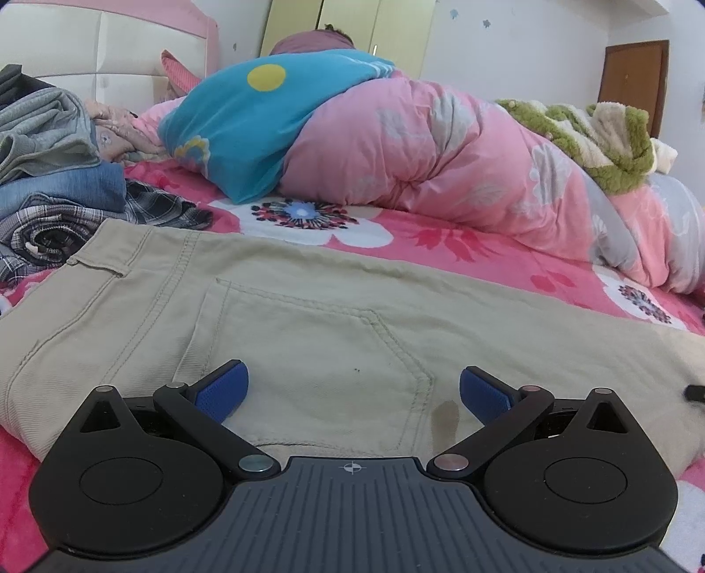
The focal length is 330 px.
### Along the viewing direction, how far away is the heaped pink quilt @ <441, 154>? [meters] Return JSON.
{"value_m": 0.449}

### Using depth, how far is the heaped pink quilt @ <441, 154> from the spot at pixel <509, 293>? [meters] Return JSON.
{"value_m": 0.253}

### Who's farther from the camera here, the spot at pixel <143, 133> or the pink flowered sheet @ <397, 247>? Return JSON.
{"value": "spot at pixel <143, 133>"}

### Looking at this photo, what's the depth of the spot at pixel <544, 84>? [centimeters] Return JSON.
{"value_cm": 191.3}

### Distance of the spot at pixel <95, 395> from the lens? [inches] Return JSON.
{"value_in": 3.0}

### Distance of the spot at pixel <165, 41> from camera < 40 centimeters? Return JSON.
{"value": false}

